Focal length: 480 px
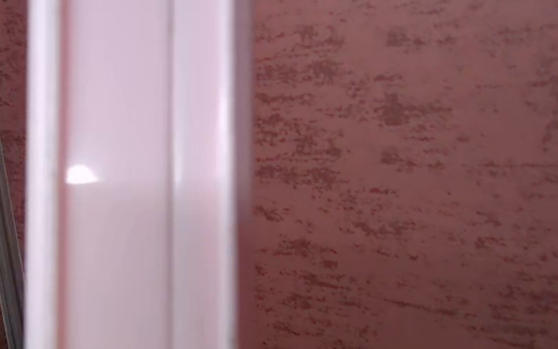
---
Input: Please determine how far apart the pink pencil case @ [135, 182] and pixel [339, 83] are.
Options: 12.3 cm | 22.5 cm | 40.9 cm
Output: 40.9 cm
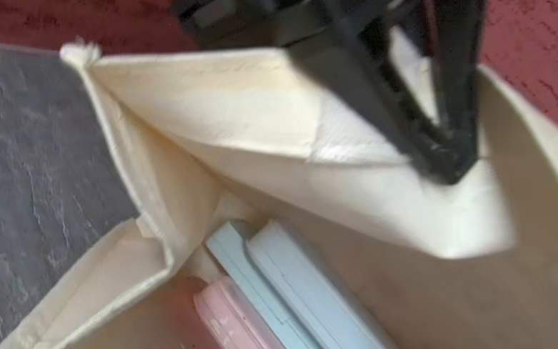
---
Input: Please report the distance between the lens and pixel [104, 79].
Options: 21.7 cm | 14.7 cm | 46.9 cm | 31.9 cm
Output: 14.7 cm
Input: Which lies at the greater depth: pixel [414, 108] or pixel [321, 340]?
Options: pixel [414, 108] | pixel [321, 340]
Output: pixel [321, 340]
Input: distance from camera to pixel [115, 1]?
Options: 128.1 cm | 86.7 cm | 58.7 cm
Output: 58.7 cm
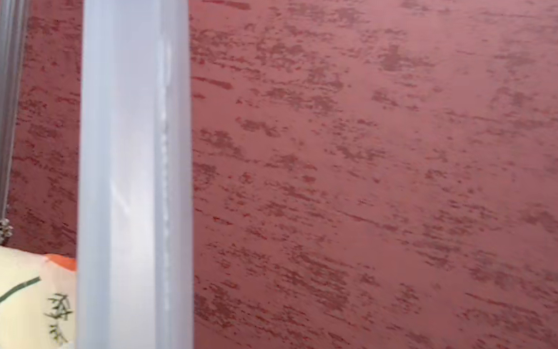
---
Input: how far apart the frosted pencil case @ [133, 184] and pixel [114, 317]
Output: 2.0 cm
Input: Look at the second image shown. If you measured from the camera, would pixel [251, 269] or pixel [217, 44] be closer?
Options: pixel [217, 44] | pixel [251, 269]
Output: pixel [217, 44]
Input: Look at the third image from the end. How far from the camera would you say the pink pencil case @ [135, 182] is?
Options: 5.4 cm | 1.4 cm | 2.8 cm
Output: 5.4 cm
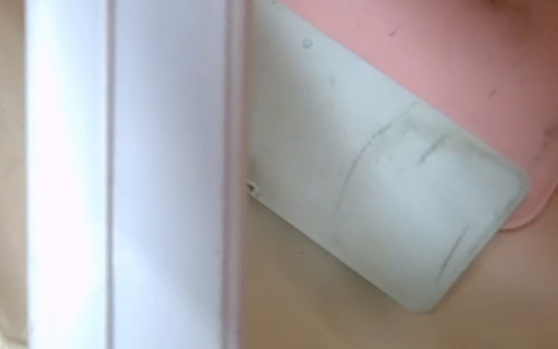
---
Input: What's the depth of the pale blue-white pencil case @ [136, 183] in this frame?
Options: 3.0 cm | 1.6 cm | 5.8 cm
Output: 5.8 cm
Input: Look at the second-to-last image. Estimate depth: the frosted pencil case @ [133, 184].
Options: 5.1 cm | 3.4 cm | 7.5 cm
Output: 7.5 cm
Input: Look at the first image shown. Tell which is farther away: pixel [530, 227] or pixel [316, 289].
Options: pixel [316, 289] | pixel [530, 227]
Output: pixel [316, 289]
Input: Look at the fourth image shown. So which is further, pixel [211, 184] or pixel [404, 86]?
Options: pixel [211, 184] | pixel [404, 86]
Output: pixel [404, 86]
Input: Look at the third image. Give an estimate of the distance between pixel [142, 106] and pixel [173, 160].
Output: 1.0 cm
